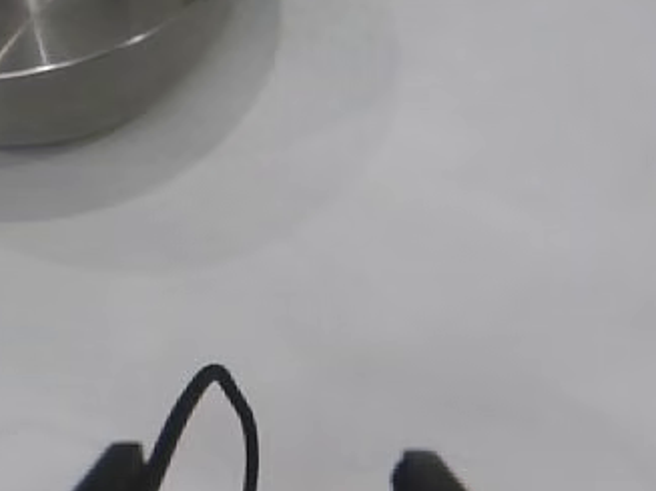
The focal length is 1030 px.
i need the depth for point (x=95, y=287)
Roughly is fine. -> 30 cm, roughly.
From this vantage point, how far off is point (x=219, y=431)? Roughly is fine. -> 28 cm, roughly.
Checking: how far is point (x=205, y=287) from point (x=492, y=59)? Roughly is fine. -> roughly 13 cm
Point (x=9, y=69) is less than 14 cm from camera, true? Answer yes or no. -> No
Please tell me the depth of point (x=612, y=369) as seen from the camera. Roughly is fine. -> Roughly 30 cm.
